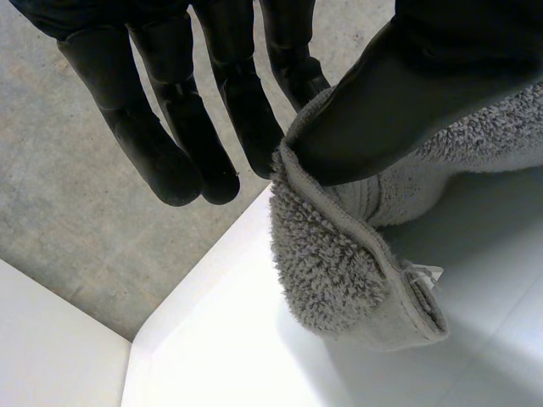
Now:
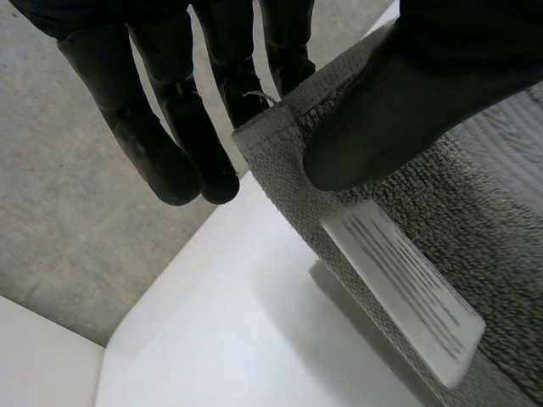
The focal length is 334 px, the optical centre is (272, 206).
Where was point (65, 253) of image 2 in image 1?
[105, 262]
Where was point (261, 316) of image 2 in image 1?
[253, 310]
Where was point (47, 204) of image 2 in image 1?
[94, 222]
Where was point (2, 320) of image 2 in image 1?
[57, 313]
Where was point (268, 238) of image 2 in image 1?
[264, 255]
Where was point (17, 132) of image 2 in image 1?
[76, 165]
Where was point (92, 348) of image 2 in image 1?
[121, 342]
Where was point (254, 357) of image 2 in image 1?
[245, 336]
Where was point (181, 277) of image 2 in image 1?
[196, 285]
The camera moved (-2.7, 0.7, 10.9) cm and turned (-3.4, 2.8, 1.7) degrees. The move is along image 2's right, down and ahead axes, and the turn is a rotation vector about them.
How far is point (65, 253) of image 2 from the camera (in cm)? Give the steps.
In image 1: (105, 262)
Lens distortion: small
Corrected for the turn = (105, 262) rotated by (3.4, -2.8, -1.7) degrees = (87, 248)
Shift in x = 87 - 65 = 22 px
Pixels from centre = 87 - 272 = -185 px
Depth = (focal length * move right - pixels from centre * move ahead) / shift = (334 * (-2.7) - (-185) * 10.9) / 22 = (-901.8 - (-2016.5)) / 22 = 1114.7 / 22 = 50.7 cm
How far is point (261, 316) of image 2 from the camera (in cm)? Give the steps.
In image 1: (253, 310)
Lens distortion: small
Corrected for the turn = (253, 310) rotated by (3.4, -2.8, -1.7) degrees = (240, 290)
Shift in y = 290 - 316 = -26 px
Pixels from centre = 290 - 206 = 84 px
Depth = (focal length * move down - pixels from centre * move ahead) / shift = (334 * 0.7 - 84 * 10.9) / (-26) = (233.8 - 915.6) / (-26) = -681.8 / (-26) = 26.2 cm
